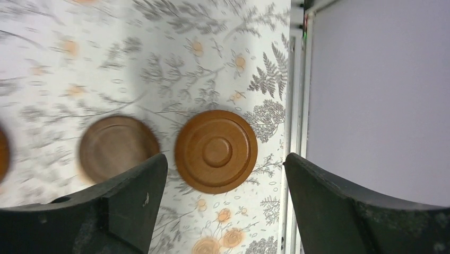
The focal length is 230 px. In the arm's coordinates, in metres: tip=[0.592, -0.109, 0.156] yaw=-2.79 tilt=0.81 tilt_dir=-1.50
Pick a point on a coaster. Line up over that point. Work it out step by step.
Coaster: at (216, 145)
Spot straight below the gripper: (195, 132)
Error right in the picture ≈ 0.026 m
Error up in the picture ≈ -0.018 m
Picture right, in the arm's axes = (cos(yaw), sin(yaw)) = (cos(-2.79), sin(-2.79)) = (-0.939, -0.344)
Picture up, in the arm's axes = (-sin(yaw), cos(yaw)) = (0.344, -0.939)
Move = error right × picture right + error up × picture up = 0.026 × (-0.939, -0.344) + (-0.018) × (0.344, -0.939) = (-0.031, 0.008) m
Target = tip + move = (0.592, -0.109) + (-0.031, 0.008) = (0.561, -0.101) m
Distance to move = √((-0.031)² + 0.008²) = 0.032 m
Lined up to begin with (within 0.02 m)? 0.032 ≥ 0.02, so no
